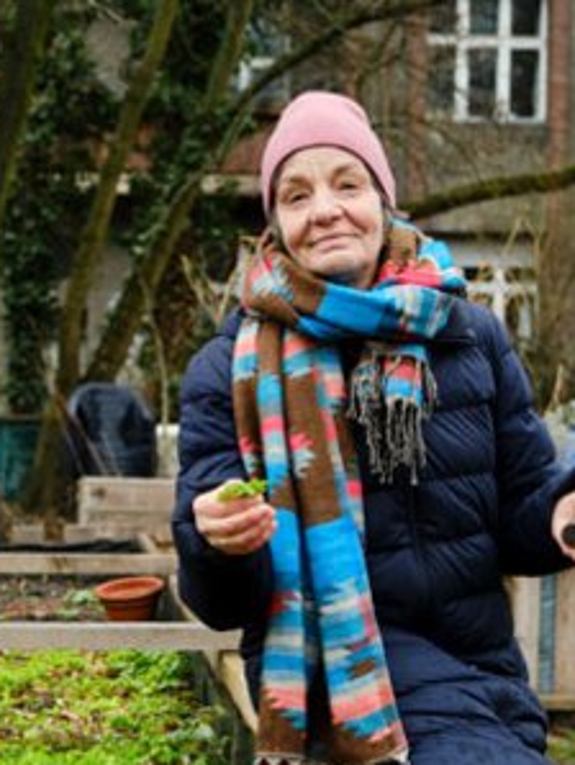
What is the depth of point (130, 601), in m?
5.770
